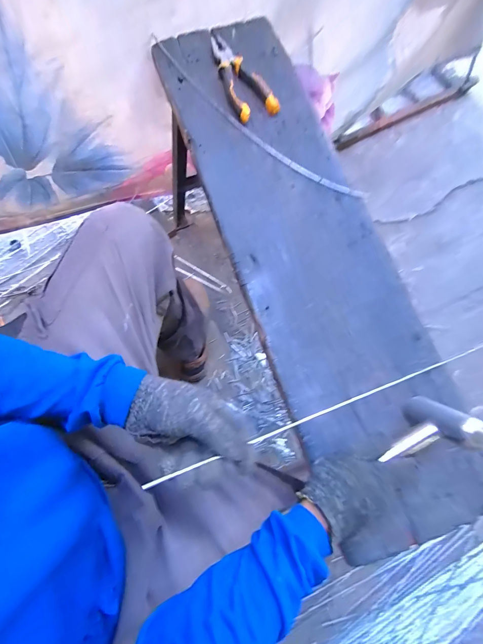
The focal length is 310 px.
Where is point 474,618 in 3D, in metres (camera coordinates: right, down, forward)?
(0.538, 0.699, 0.758)

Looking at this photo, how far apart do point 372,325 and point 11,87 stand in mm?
699

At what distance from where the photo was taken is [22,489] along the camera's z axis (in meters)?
0.246

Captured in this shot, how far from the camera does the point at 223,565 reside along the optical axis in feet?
1.026

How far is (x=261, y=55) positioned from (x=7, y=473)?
78.9cm

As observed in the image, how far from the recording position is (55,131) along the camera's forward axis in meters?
0.570

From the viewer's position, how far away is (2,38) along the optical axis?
42.3 cm

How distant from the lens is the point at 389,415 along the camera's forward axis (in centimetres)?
46.3

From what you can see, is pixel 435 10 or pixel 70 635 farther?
pixel 435 10

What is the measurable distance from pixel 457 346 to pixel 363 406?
629 millimetres

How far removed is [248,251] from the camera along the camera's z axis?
500 mm

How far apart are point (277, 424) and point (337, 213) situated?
0.540 meters

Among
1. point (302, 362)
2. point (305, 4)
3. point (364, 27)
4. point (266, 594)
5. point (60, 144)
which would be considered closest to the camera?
point (266, 594)

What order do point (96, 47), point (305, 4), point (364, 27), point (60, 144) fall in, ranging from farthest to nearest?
point (364, 27) → point (305, 4) → point (60, 144) → point (96, 47)

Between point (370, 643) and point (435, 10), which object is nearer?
point (370, 643)

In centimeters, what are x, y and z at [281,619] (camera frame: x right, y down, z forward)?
(3.5, 27.4, 27.9)

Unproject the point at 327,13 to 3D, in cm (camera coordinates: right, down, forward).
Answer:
(19.7, -72.8, 76.8)

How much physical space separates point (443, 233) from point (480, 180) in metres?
0.238

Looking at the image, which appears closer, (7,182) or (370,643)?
(7,182)

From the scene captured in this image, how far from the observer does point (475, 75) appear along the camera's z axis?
1.178 metres

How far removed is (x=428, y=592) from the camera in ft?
2.554

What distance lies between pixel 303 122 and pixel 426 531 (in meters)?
0.675

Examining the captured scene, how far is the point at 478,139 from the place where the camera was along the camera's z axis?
1.143 metres
